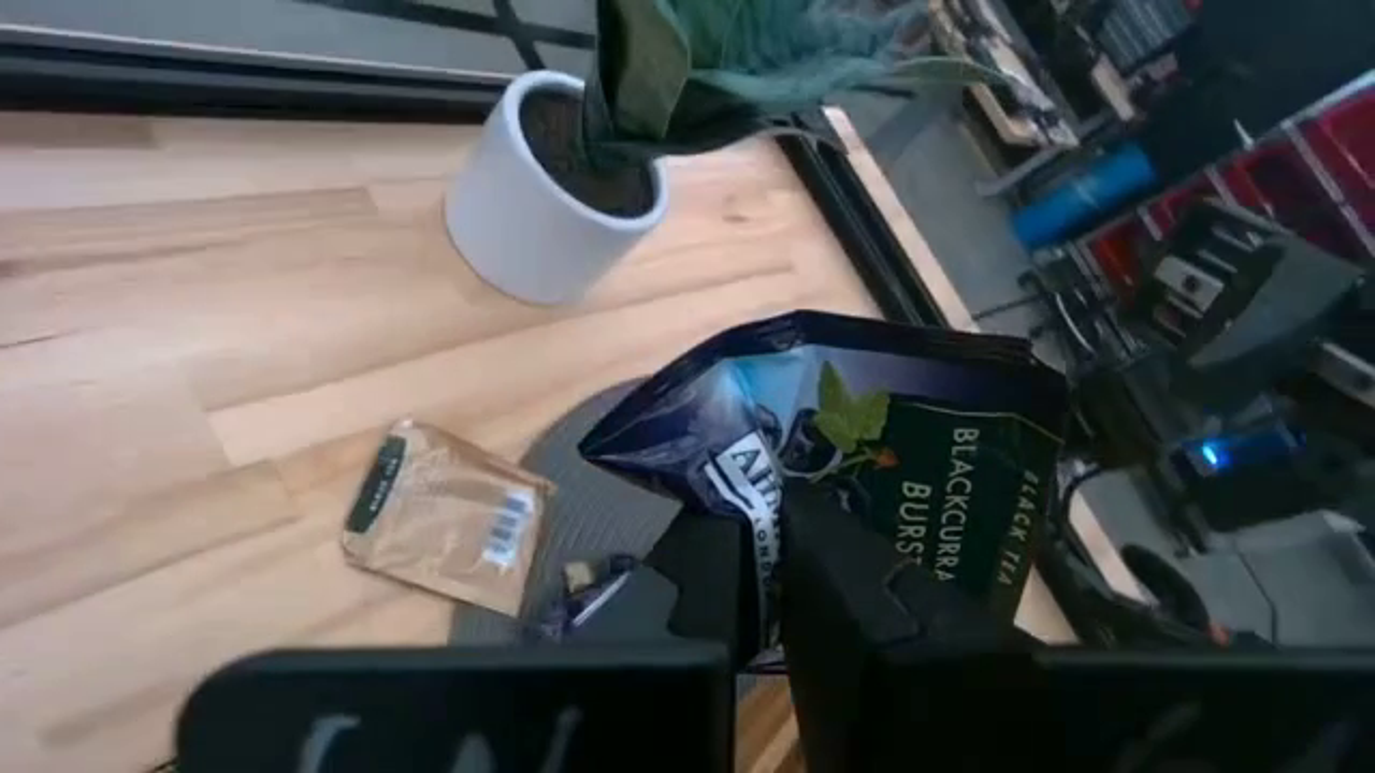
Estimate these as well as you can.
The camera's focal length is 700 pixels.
In a NumPy image array indexed as img[row, col] with row 0 at the top, is the row index of the potted plant smaller than that of the tan sachet seen at [441, 529]?
yes

With y growing downward, would a filter keeping objects whose y is greater than the y of the tan sachet seen at [441, 529] keep the potted plant?
no

If you removed whichever of the tan sachet seen at [441, 529] or the potted plant is further left in the image, which would remain?
the potted plant

